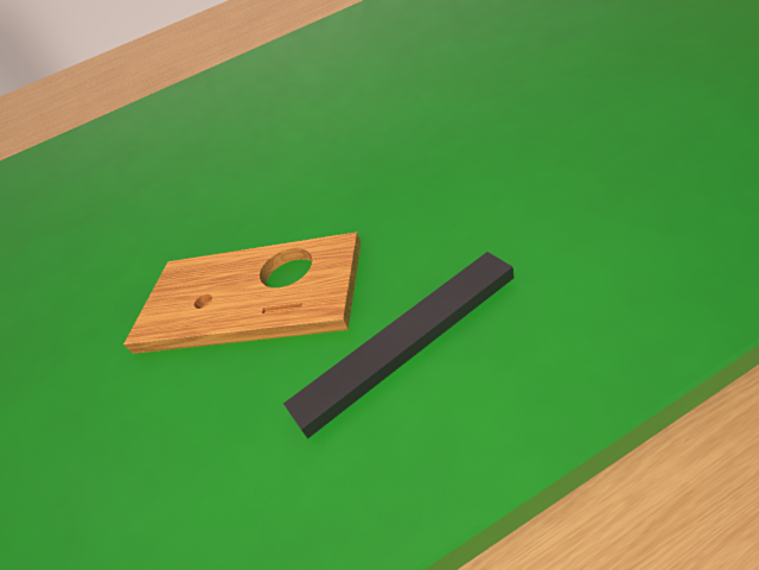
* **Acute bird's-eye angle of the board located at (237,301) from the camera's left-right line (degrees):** 4
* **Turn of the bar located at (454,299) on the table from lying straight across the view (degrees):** 36
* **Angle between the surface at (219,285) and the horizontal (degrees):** 0
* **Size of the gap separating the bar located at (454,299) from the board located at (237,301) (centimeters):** 2.6
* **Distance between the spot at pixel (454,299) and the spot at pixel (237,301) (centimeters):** 15.8
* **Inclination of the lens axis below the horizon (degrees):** 43
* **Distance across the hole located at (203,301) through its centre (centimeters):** 1.5
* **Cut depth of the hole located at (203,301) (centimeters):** 0.8
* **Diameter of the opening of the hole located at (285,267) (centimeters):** 4.2
